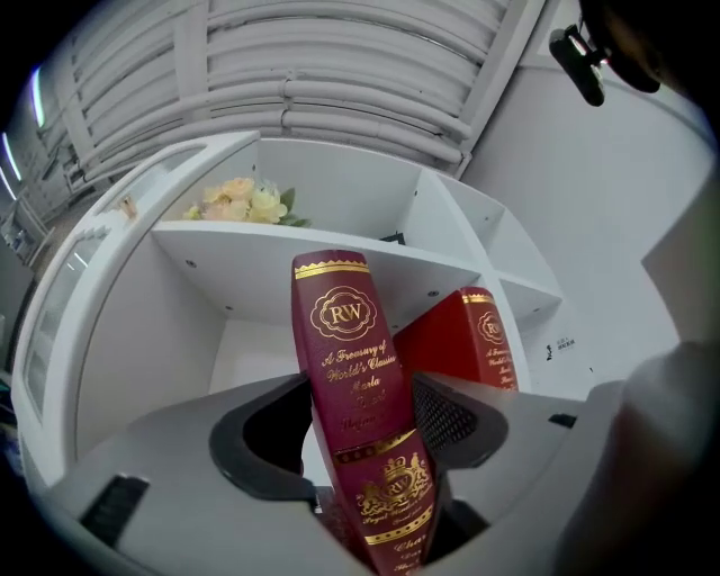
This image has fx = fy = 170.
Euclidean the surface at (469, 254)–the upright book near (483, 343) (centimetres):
12.6
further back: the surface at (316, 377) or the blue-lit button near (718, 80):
Not in frame.
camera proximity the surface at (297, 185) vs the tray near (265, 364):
Not in frame.
